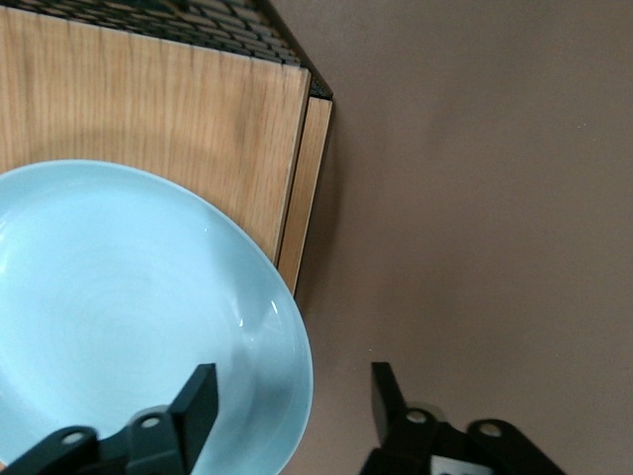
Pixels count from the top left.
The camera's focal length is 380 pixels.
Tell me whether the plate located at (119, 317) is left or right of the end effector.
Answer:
left
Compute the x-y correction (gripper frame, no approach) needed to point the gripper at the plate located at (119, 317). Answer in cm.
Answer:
left by 8.2 centimeters, up by 2.2 centimeters
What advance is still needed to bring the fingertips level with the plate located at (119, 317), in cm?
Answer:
~1.6 centimeters
